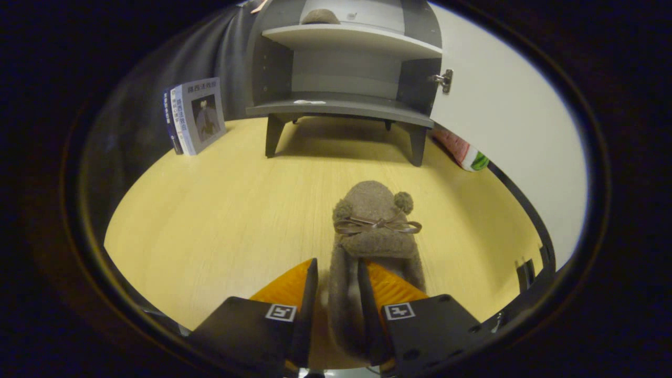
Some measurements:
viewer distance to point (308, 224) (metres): 0.223
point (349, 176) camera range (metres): 0.317
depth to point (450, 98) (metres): 0.199
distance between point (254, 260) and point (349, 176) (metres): 0.226
